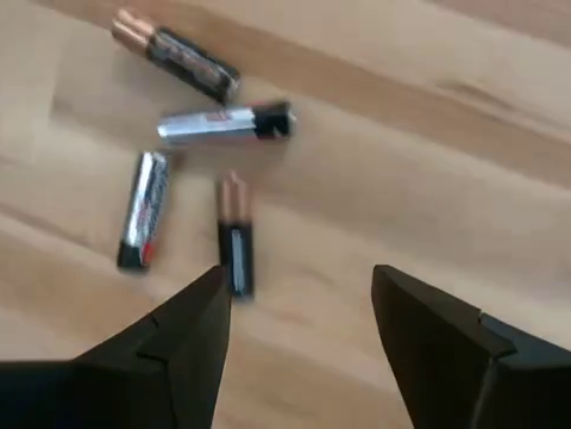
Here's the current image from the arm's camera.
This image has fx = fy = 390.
am i left of the black-and-copper battery at (173, 53)
Format: JSON
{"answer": false}
The black-and-copper battery at (173, 53): does the gripper go up or down in its camera picture to point straight at it? Format: JSON
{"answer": "up"}
The black-and-copper battery at (173, 53) — how far ahead of the fingertips along the approach axis, in millimetres? Format: JSON
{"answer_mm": 52}
